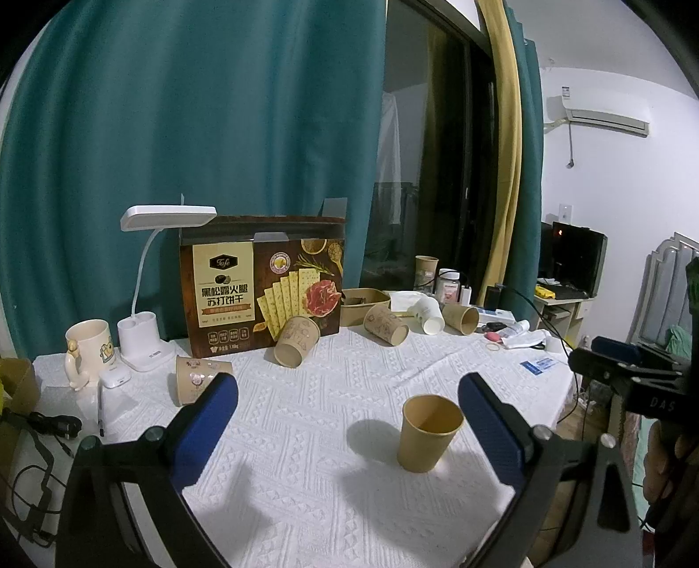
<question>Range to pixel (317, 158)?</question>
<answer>60.1 cm</answer>
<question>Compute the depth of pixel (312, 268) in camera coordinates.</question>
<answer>54.8 cm</answer>
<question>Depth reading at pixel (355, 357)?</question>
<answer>52.5 cm</answer>
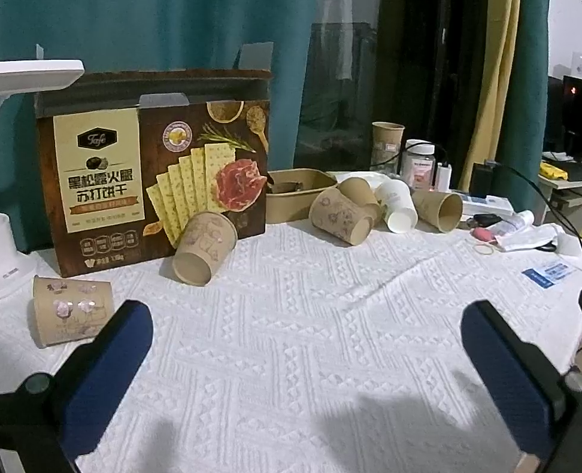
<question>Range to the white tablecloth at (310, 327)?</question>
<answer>40.9 cm</answer>
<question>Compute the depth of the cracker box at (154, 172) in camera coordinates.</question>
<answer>45.9 cm</answer>
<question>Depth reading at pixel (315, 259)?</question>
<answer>54.5 cm</answer>
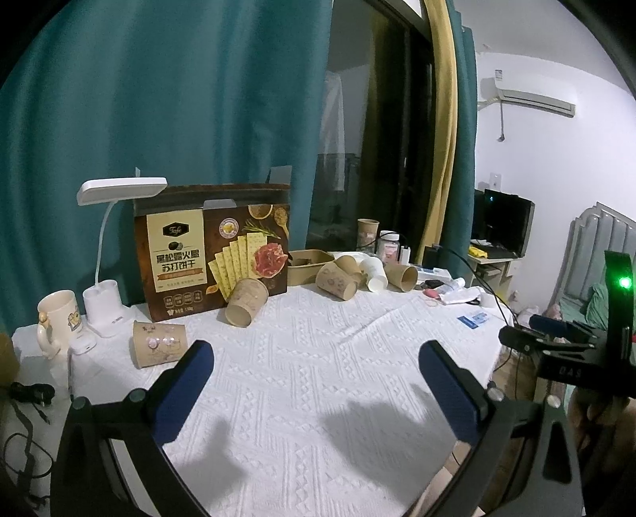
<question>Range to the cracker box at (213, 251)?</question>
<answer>45.6 cm</answer>
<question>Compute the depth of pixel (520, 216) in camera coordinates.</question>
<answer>133.7 cm</answer>
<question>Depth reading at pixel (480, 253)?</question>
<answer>116.4 cm</answer>
